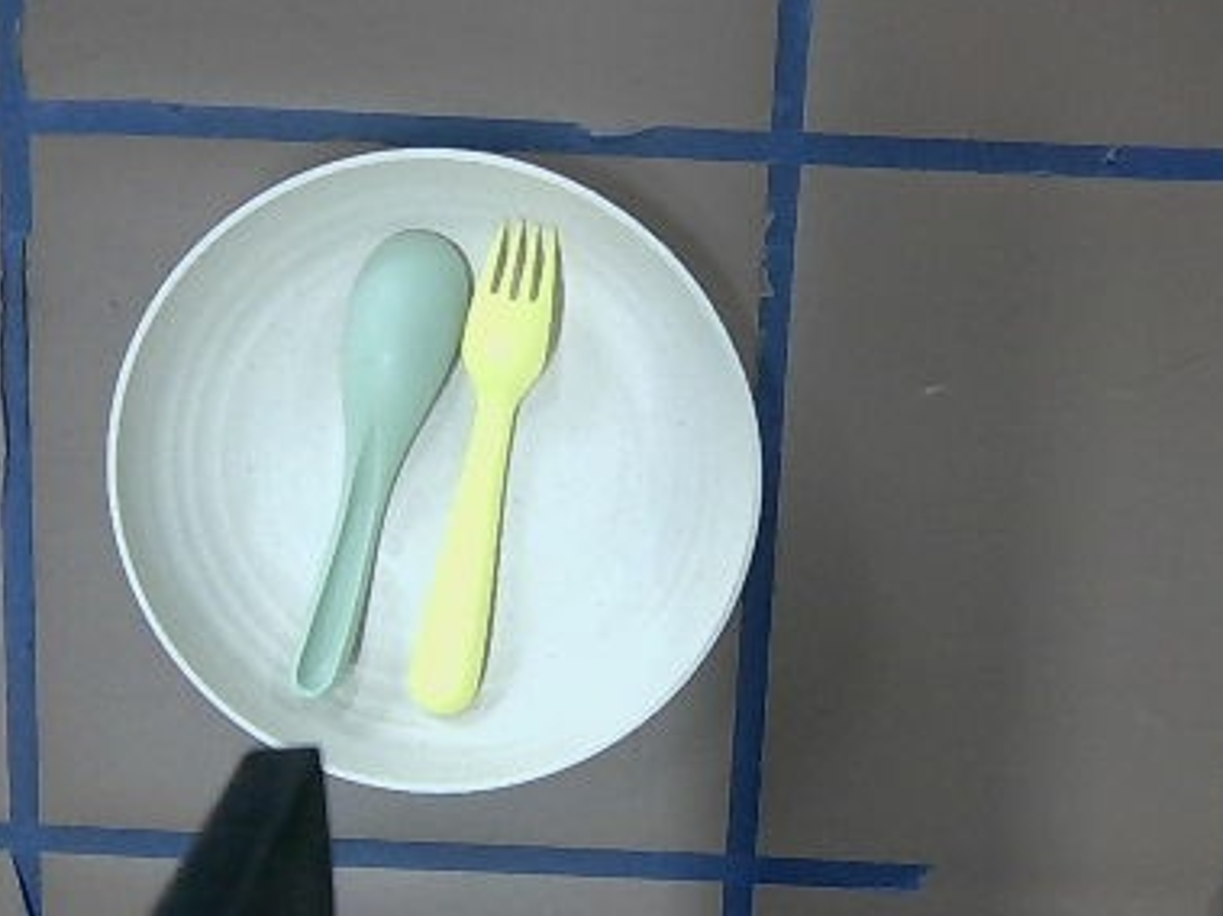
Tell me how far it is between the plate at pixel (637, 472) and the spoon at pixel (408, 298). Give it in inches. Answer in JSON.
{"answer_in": 4}

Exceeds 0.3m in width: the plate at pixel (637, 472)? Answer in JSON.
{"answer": false}

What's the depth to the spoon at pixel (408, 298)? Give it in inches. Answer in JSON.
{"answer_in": 18}

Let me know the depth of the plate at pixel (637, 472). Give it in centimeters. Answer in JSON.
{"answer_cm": 48}

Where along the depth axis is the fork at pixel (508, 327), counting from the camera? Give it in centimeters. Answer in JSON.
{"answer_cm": 46}

